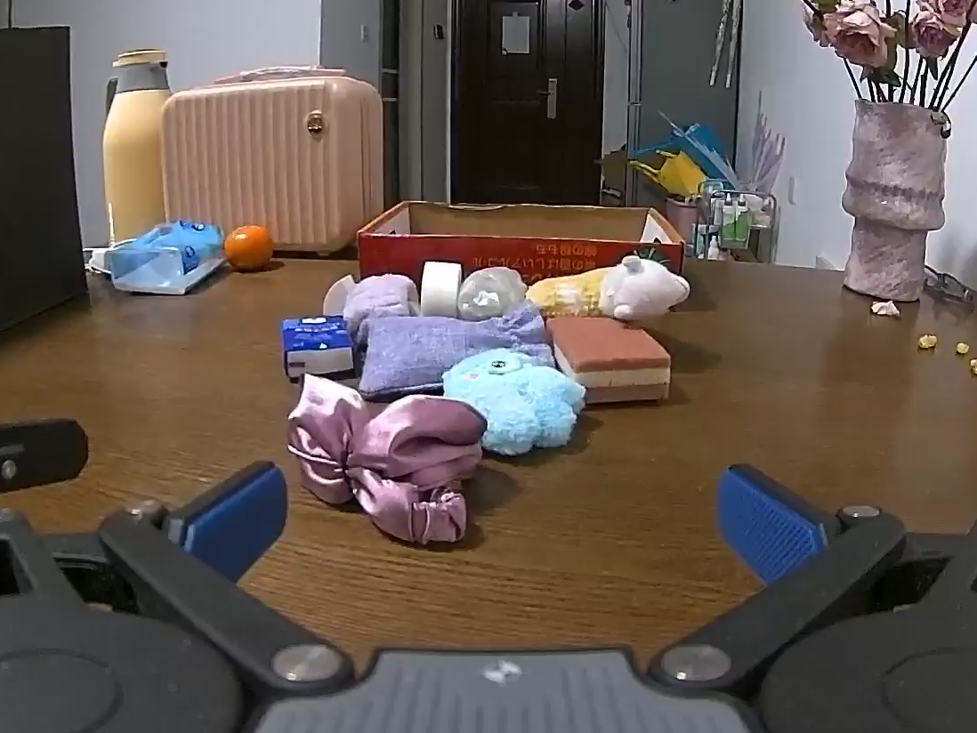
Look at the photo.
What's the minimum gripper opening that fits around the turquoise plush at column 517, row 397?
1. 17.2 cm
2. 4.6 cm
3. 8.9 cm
3.
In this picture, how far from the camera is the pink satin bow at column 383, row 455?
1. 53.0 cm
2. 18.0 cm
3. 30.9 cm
3.
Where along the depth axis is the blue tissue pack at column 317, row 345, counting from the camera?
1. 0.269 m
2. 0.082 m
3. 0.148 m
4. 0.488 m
4.
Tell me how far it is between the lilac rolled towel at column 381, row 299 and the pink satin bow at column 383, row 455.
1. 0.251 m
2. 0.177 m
1.
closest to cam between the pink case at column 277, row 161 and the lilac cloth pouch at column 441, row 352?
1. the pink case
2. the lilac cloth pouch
2.
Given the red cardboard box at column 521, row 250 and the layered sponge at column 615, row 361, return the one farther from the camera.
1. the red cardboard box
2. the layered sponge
1.
